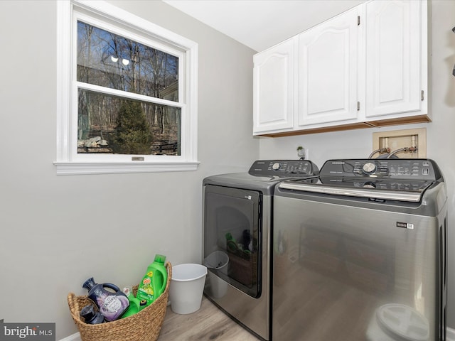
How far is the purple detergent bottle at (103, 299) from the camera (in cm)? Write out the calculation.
Opposite edges: (90, 277), (120, 317)
Physical span ≈ 29.2 cm
Apparent span = √((120 − 90)² + (317 − 277)²) = 50 px
Focal length ≈ 230 px
Depth = focal length × physical span ÷ apparent span = 230 × 29.2 ÷ 50 = 134.3 cm
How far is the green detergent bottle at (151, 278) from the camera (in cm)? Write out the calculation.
Opposite edges: (165, 256), (141, 305)
Physical span ≈ 36.4 cm
Apparent span = √((165 − 141)² + (305 − 256)²) = 55 px
Depth = focal length × physical span ÷ apparent span = 230 × 36.4 ÷ 55 = 152.2 cm
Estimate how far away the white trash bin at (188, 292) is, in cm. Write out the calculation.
Opposite edges: (188, 263), (188, 314)
Physical span ≈ 38.2 cm
Apparent span = 314 − 263 = 51 px
Depth = focal length × physical span ÷ apparent span = 230 × 38.2 ÷ 51 = 172.3 cm
